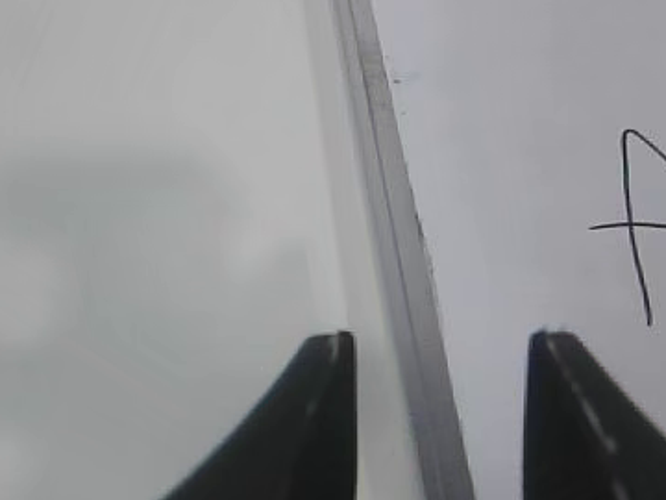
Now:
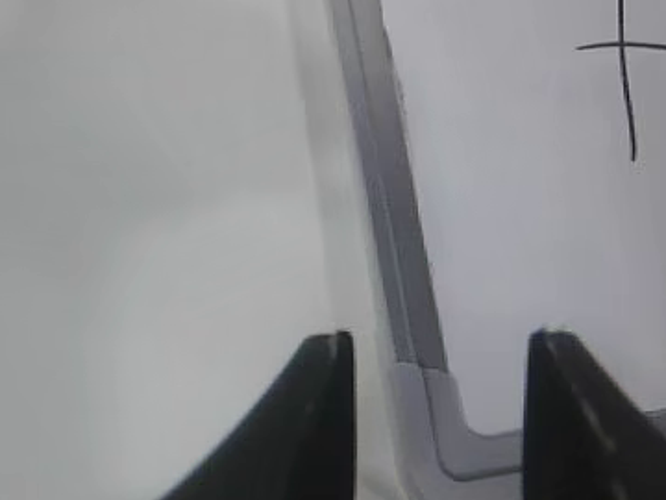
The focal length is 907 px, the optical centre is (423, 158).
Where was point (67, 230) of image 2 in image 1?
[125, 394]
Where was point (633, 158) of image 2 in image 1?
[649, 323]
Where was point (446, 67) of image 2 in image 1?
[472, 246]
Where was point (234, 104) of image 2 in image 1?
[281, 281]
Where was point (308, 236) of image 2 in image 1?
hidden
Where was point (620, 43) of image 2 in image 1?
[629, 223]
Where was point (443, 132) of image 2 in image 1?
[470, 302]
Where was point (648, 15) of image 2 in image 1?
[652, 200]
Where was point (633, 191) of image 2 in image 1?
[651, 354]
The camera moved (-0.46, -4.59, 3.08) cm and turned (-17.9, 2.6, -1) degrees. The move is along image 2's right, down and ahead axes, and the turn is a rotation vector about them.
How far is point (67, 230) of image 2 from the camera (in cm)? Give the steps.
Same point in image 1: (125, 394)
Lens distortion: small
With the camera's turn undone = (125, 394) rotated by (17.9, -2.6, 1) degrees = (87, 101)
Shift in y = 101 - 230 = -129 px
Pixels from centre = 101 - 158 = -57 px
Depth = (focal length * move down - pixels from centre * move ahead) / shift = (907 * (-4.59) - (-57) * 3.08) / (-129) = (-4163.13 - (-175.56)) / (-129) = -3987.57 / (-129) = 30.9 cm
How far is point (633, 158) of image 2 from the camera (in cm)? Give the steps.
Same point in image 1: (649, 323)
Lens distortion: small
With the camera's turn undone = (649, 323) rotated by (17.9, -2.6, 1) degrees = (603, 40)
Shift in y = 40 - 158 = -118 px
Pixels from centre = 40 - 158 = -118 px
Depth = (focal length * move down - pixels from centre * move ahead) / shift = (907 * (-4.59) - (-118) * 3.08) / (-118) = (-4163.13 - (-363.44)) / (-118) = -3799.69 / (-118) = 32.2 cm
